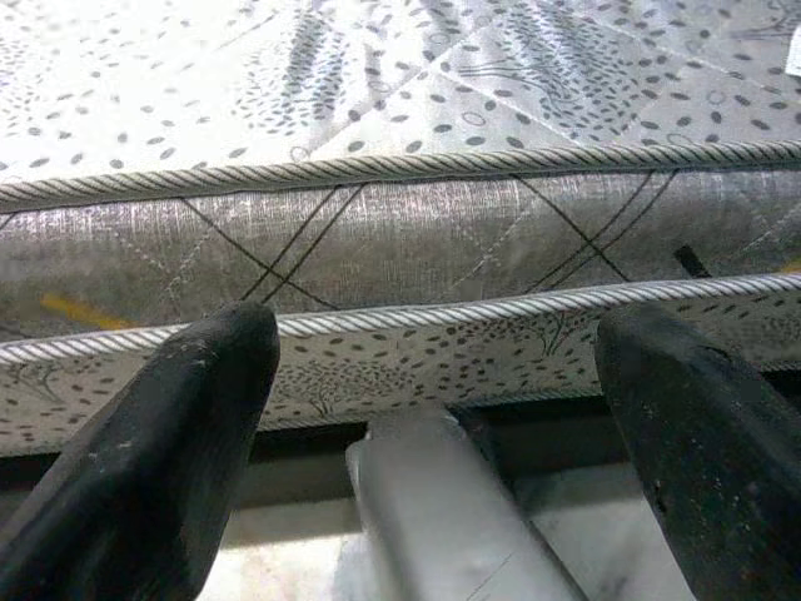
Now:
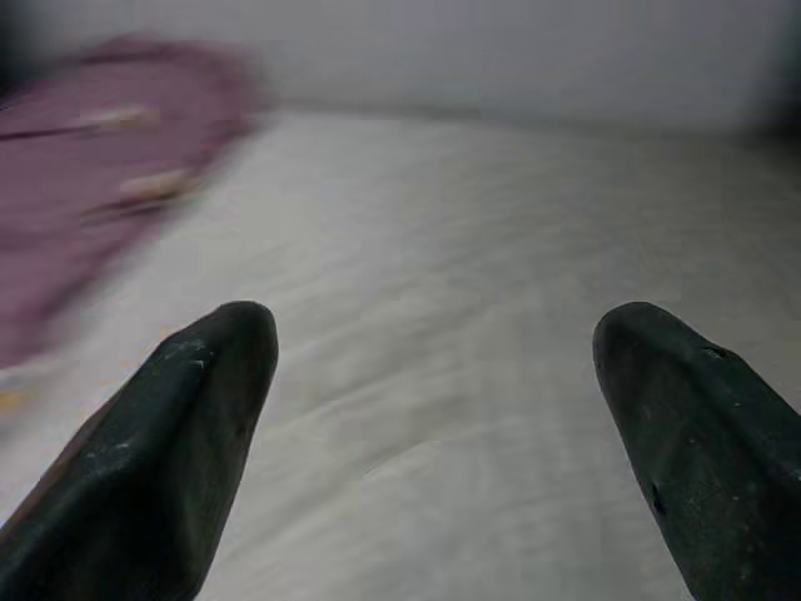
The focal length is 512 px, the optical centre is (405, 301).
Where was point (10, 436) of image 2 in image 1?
out of view
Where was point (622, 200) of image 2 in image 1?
out of view
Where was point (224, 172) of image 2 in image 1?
out of view
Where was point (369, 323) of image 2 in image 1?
out of view
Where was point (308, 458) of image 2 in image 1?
out of view
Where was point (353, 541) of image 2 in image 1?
out of view
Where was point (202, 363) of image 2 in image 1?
on the gripper
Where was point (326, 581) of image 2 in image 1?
out of view
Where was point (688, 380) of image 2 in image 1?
on the gripper
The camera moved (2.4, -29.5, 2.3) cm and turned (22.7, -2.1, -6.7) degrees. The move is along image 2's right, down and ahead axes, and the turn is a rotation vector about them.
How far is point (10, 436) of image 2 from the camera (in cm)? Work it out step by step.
Same point in image 1: out of view, so can't triangulate
Depth ≈ 43.2 cm
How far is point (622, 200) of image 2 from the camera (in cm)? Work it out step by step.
Same point in image 1: out of view, so can't triangulate
Depth ≈ 90.2 cm
